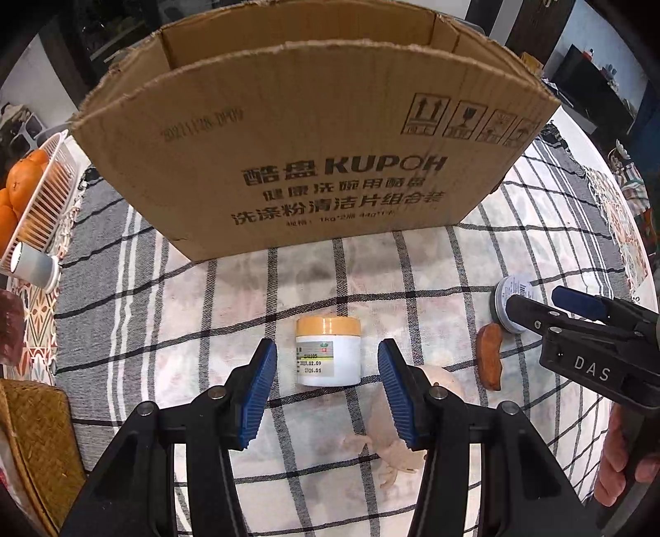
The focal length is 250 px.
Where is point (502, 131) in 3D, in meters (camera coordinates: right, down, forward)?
(0.089, -0.076, 0.089)

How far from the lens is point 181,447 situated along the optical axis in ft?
0.472

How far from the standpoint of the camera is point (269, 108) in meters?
0.073

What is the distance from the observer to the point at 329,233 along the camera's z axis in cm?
18.4

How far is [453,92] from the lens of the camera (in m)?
0.070

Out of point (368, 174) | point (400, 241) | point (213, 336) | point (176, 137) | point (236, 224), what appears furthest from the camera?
point (400, 241)

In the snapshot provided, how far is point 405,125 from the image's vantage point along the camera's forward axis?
0.291 feet

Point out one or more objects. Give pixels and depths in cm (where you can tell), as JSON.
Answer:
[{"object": "tin", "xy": [500, 303], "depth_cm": 16.9}, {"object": "open cardboard box", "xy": [314, 136], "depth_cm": 9.1}, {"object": "yellow lid", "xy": [328, 326], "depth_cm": 13.9}, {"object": "small grey cup", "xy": [35, 267]}]

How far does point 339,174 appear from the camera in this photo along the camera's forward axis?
0.384 feet

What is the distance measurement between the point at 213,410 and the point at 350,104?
0.378 feet

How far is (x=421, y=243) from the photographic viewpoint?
19.8cm

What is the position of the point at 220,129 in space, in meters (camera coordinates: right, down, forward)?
(-0.040, -0.056, 0.076)

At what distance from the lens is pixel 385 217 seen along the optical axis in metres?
0.172

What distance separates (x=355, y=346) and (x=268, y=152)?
111 millimetres

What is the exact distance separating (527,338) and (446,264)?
110 mm

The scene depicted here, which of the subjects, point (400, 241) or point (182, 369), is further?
point (400, 241)

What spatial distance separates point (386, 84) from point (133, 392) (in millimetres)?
260

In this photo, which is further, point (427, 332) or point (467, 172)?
point (427, 332)
